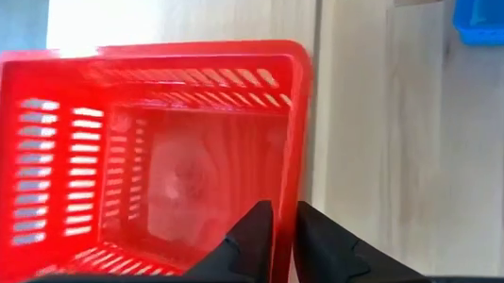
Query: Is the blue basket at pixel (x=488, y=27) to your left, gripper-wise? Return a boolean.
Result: false
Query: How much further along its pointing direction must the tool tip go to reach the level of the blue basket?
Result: approx. 12.1 cm
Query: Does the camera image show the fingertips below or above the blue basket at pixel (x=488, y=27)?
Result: below
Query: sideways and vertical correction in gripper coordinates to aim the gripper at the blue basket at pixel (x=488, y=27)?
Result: right by 14.0 cm / up by 7.1 cm
